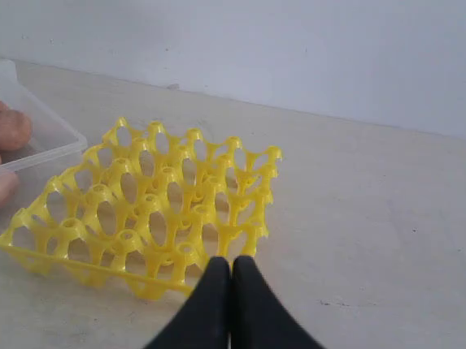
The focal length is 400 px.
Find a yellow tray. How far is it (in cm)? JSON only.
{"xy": [128, 237], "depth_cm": 32.7}
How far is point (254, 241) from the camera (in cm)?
34.8
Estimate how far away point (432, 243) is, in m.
0.422
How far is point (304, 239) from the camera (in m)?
0.405
